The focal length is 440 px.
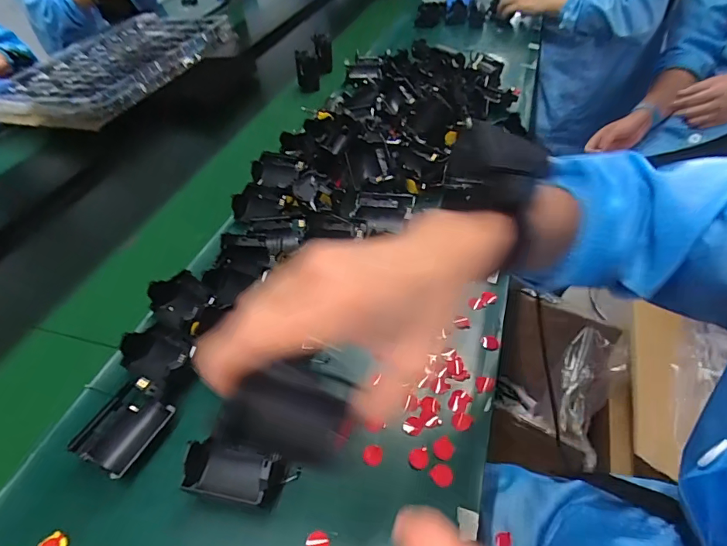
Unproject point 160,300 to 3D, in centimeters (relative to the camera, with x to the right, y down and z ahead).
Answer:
(-21.3, 2.9, 45.5)

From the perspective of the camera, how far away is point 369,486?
13.21 inches

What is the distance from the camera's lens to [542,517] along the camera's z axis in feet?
1.51

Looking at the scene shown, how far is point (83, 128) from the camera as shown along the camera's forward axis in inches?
30.12

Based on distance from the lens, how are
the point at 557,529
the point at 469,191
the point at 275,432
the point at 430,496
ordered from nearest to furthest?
the point at 275,432
the point at 430,496
the point at 557,529
the point at 469,191

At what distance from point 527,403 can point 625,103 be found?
756 mm

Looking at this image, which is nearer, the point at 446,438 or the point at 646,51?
the point at 446,438

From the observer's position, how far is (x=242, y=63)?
0.98 m

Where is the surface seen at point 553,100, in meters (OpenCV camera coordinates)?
(0.454, -0.414, 1.052)

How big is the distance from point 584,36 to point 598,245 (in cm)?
78.7

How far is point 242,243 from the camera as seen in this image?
49.6 centimetres

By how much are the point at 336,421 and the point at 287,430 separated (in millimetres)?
27

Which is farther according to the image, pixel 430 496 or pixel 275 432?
pixel 430 496

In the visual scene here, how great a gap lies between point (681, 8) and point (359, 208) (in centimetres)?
82.6

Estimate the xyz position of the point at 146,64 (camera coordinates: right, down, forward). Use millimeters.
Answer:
(-451, -433, 900)

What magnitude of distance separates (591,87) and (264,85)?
0.74 m

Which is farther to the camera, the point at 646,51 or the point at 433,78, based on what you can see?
the point at 646,51

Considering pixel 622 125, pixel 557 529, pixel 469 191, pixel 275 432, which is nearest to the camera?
pixel 275 432

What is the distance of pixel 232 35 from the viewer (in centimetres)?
110.7

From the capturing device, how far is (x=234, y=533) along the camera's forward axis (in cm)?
31.6

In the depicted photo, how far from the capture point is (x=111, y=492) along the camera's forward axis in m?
0.34

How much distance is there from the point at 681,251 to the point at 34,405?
832 millimetres

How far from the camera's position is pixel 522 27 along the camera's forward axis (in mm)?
954
